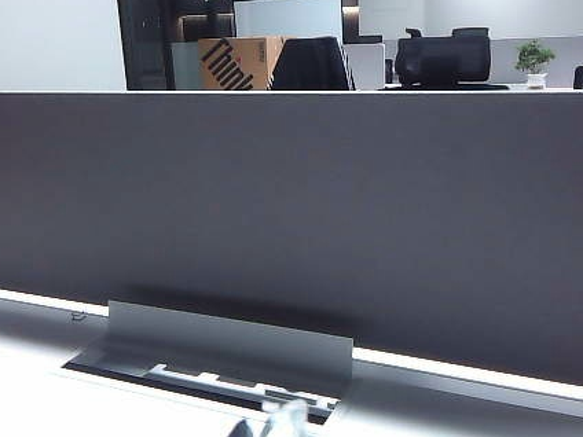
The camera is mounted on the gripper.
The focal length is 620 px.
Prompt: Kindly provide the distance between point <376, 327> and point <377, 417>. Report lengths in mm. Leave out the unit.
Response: 105

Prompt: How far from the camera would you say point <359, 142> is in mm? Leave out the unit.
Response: 696

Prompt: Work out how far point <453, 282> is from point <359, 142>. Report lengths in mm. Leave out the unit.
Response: 188

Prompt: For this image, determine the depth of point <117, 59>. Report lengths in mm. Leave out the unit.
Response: 3057

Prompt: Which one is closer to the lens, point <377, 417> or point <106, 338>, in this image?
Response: point <377, 417>

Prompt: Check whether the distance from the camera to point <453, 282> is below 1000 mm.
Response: Yes

